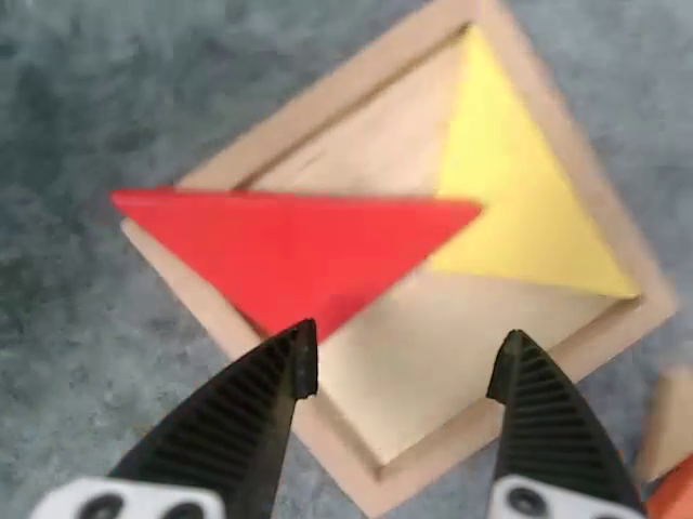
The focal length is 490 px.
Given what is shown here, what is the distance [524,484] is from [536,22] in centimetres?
13.2

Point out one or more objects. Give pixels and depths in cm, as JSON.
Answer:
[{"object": "red triangle", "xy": [293, 254], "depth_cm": 14.5}, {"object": "yellow triangle", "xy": [520, 207], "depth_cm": 14.7}, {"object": "square wooden tray", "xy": [357, 460], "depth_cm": 16.0}]

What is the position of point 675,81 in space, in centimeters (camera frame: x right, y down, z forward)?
(10.5, -5.4, 15.4)

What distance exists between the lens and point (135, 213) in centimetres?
13.8

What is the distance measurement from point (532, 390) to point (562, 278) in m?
0.064

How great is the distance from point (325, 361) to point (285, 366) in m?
0.053

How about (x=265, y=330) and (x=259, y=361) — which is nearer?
(x=259, y=361)

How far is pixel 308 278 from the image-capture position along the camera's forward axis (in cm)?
14.7

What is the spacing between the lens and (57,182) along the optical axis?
145mm

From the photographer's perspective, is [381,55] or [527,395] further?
[381,55]

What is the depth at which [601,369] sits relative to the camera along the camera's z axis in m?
0.168

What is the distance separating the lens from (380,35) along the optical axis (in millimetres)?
145

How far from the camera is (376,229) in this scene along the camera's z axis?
0.477 ft

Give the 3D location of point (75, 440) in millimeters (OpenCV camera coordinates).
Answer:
(-85, 60, 157)

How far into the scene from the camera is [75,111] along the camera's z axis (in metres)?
0.142

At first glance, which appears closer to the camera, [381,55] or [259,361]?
[259,361]

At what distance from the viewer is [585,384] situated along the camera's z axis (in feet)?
0.554

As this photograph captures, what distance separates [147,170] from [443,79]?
0.299ft
